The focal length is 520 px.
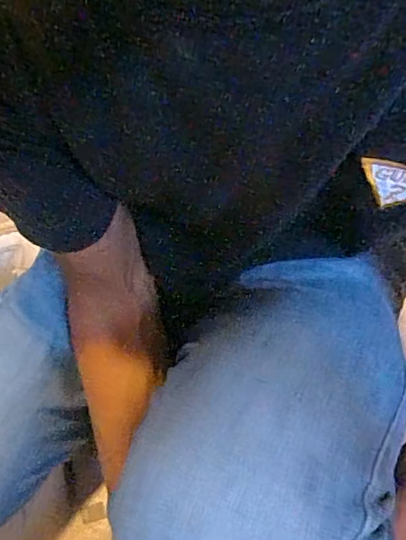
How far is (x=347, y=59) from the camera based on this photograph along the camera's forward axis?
0.323 m

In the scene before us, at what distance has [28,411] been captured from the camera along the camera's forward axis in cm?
40.6

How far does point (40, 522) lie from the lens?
0.553m

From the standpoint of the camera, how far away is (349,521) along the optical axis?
0.205 metres

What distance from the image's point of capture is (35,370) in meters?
0.414

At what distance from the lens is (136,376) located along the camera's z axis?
1.335 feet

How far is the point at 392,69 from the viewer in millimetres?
315

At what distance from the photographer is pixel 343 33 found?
0.321 metres
